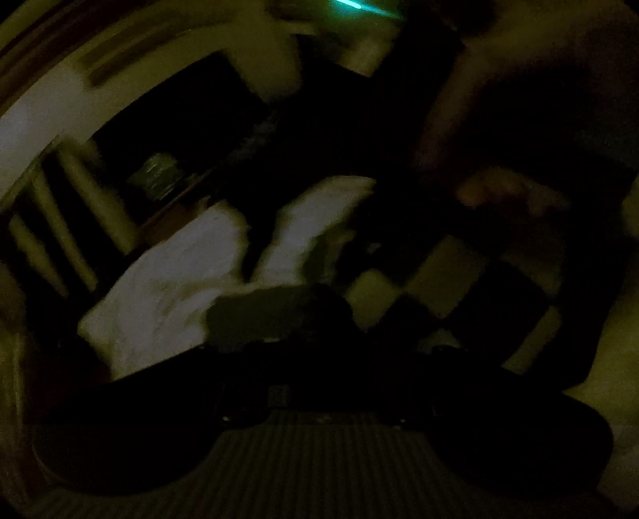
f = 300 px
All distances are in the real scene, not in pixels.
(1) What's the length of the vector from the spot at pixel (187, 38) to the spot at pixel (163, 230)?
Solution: I'd say 1.45 m.
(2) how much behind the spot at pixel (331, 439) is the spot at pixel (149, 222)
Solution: by 1.58 m
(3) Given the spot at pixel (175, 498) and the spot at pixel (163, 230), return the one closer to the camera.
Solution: Should be the spot at pixel (175, 498).
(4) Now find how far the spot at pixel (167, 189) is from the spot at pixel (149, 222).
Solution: 0.24 m or so.
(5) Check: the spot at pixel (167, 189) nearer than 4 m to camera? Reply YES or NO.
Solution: YES
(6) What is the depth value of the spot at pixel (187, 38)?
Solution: Estimated at 1.58 m.
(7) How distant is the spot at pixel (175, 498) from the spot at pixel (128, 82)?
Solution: Roughly 2.35 m.
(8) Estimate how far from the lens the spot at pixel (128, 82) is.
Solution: The depth is 1.48 m.
